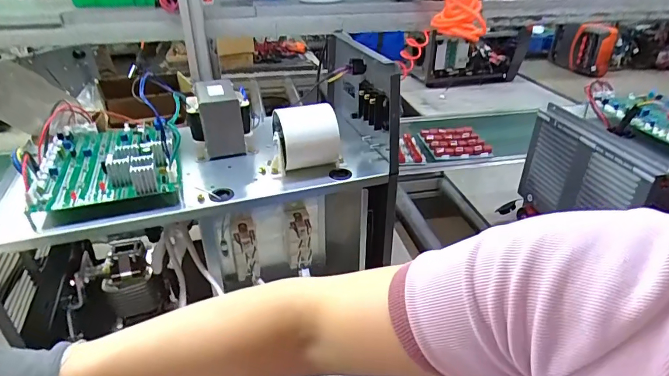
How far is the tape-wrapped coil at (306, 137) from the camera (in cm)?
57.7
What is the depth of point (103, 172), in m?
0.53
